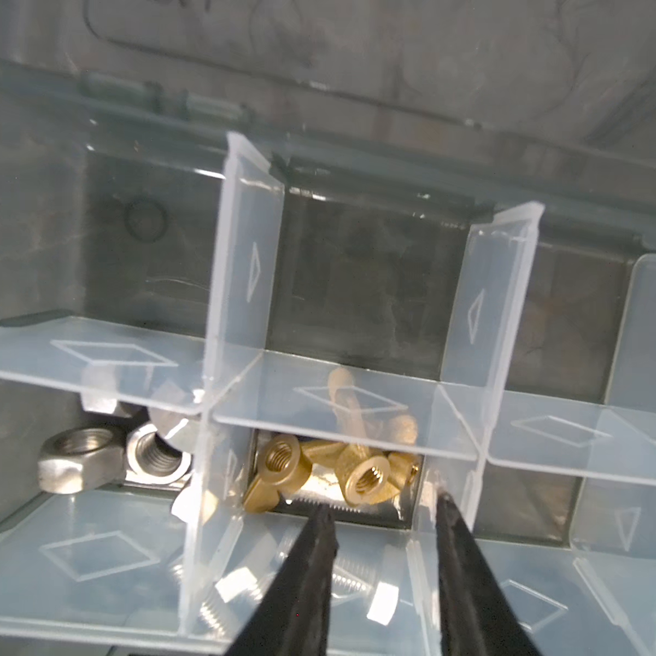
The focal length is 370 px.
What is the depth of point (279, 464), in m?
0.144
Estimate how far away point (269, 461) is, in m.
0.145
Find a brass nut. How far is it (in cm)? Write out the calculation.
Location: (283, 466)
Opposite edges: (264, 446), (306, 481)
Size in pixels = sqrt((306 - 264)**2 + (481 - 446)**2) = 55 px
Actual size ~ 2.1 cm
Depth = focal length * actual size / size in pixels = 370 * 2.1 / 55 = 14.1 cm
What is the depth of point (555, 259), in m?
0.149
